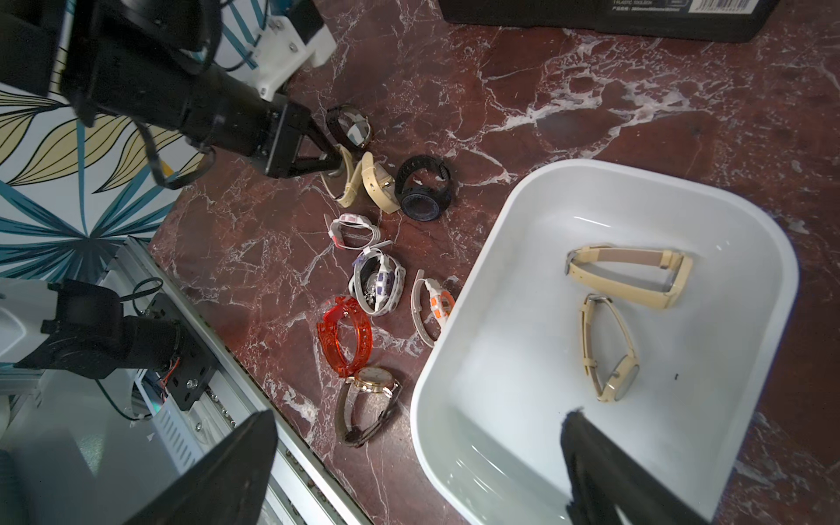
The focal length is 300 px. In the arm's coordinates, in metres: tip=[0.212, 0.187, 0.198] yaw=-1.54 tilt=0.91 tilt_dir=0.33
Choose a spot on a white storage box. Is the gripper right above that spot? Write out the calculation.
White storage box: at (513, 340)
Spot straight below the gripper: (489, 403)
Gap right in the picture ≈ 0.025 m
Gap up in the picture ≈ 0.047 m
Picture right, in the arm's axes = (cos(yaw), sin(yaw)) = (cos(-1.54), sin(-1.54)) = (0.031, -1.000)
Picture up, in the arm's axes = (-sin(yaw), cos(yaw)) = (1.000, 0.031)
Move = gap right × picture right + gap up × picture up = 0.025 × (0.031, -1.000) + 0.047 × (1.000, 0.031) = (0.048, -0.024) m
New position = tip + move = (0.212, 0.187) + (0.048, -0.024) = (0.260, 0.163) m
Distance to move = √(0.048² + (-0.024)²) = 0.054 m
Lined up (within 0.02 m)? 0.054 ≥ 0.02, so no
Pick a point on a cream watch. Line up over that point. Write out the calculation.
Cream watch: at (375, 187)
Spot straight below the gripper: (489, 403)
Gap right in the picture ≈ -0.090 m
Gap up in the picture ≈ 0.188 m
Picture right, in the arm's axes = (cos(yaw), sin(yaw)) = (cos(-1.54), sin(-1.54)) = (0.031, -1.000)
Picture up, in the arm's axes = (-sin(yaw), cos(yaw)) = (1.000, 0.031)
Move = gap right × picture right + gap up × picture up = -0.090 × (0.031, -1.000) + 0.188 × (1.000, 0.031) = (0.185, 0.096) m
New position = tip + move = (0.212, 0.187) + (0.185, 0.096) = (0.397, 0.283) m
Distance to move = √(0.185² + 0.096²) = 0.208 m
Lined up to begin with (within 0.02 m)? 0.208 ≥ 0.02, so no
